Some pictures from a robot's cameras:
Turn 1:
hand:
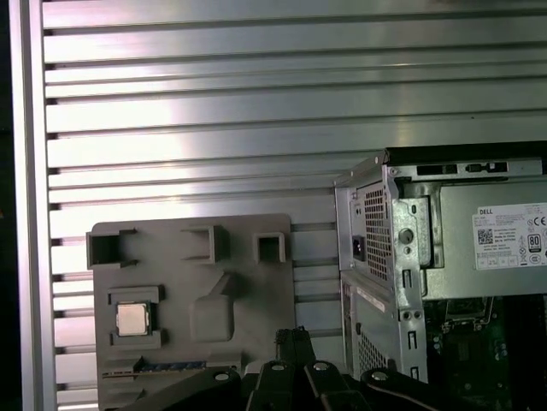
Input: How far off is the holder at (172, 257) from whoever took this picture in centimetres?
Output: approx. 37.1 centimeters
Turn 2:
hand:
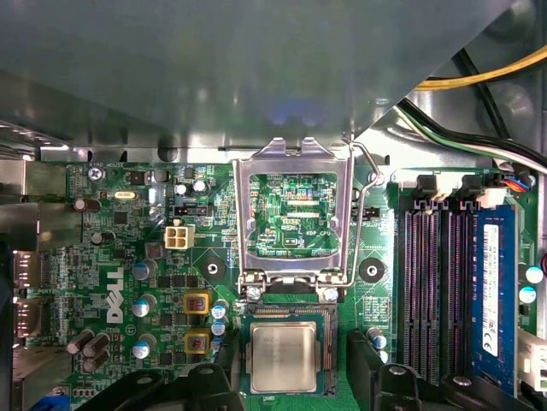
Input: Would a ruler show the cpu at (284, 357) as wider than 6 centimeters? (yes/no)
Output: no
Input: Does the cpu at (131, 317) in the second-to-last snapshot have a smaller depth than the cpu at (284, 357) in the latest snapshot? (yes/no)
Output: no
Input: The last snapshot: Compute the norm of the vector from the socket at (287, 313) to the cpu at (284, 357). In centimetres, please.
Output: approx. 2.0 centimeters
